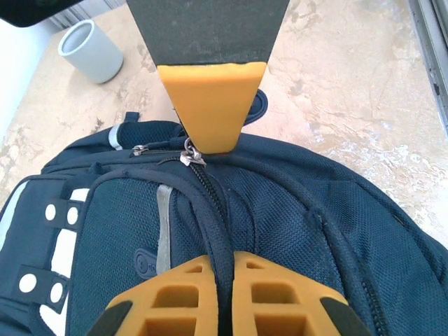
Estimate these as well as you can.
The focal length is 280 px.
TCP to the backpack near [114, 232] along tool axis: 0.04m
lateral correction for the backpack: left
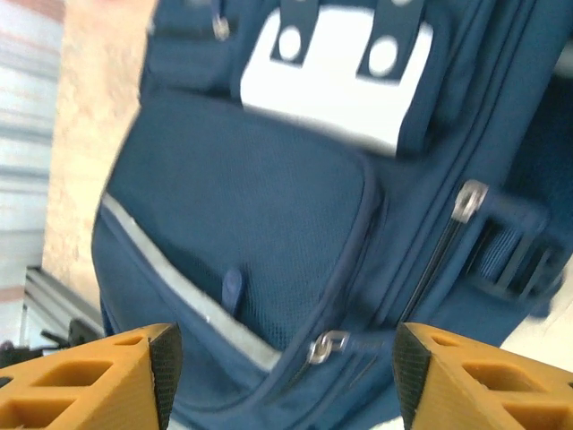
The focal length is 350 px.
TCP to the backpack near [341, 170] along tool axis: 0.10m
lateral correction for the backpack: right
